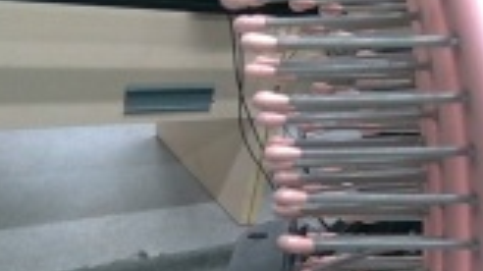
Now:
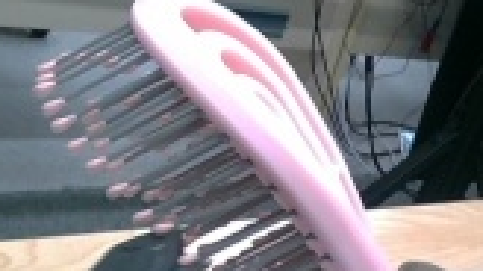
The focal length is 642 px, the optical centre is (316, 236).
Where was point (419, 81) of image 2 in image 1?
hidden
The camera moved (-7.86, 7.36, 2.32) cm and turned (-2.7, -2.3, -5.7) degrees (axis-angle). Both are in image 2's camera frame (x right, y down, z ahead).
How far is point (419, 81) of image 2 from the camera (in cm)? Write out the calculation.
Match in image 1: hidden, so can't triangulate
Depth by eye ≈ 207.1 cm
